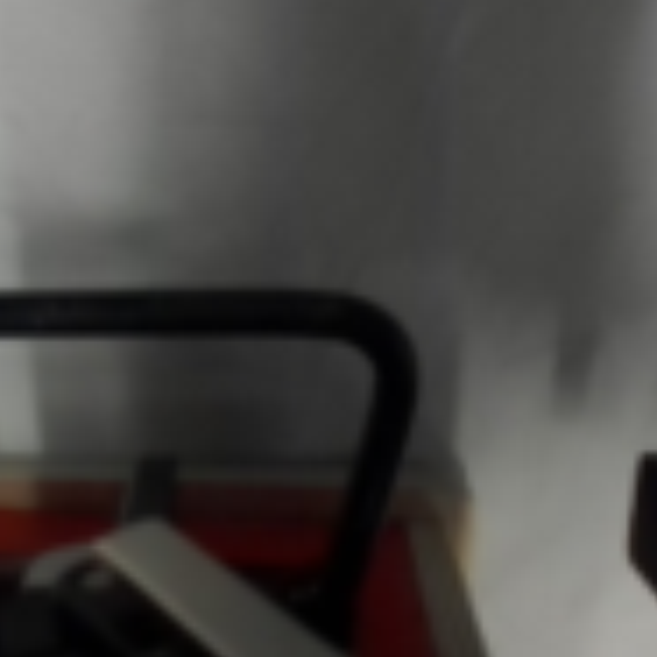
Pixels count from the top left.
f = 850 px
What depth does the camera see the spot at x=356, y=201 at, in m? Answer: The spot at x=356, y=201 lies at roughly 0.191 metres from the camera.
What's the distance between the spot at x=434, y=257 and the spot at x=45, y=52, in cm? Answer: Between the spot at x=434, y=257 and the spot at x=45, y=52, the distance is 9.5 centimetres.
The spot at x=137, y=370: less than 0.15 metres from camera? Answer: no
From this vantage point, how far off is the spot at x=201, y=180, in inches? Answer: The spot at x=201, y=180 sits 7.4 inches from the camera.
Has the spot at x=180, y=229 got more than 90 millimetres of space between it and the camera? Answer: yes
